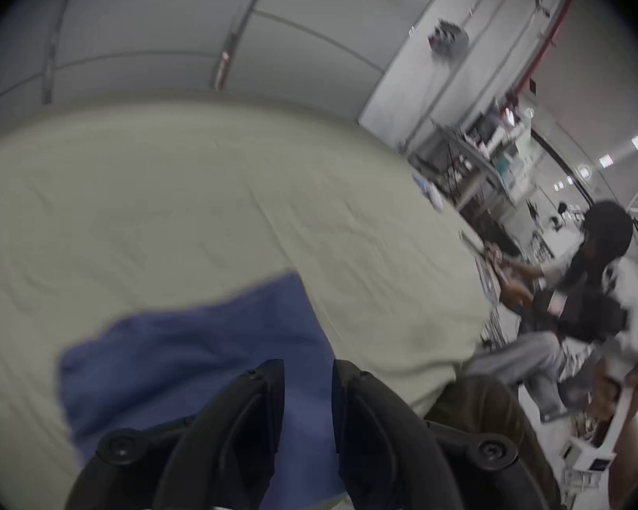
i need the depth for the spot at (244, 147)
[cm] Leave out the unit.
41.2
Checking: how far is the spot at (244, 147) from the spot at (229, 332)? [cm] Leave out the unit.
37.8
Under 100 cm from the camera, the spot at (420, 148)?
no
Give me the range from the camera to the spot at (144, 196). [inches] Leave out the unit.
9.1
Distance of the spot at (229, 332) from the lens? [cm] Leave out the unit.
18.6
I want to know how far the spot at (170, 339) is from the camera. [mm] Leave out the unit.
153
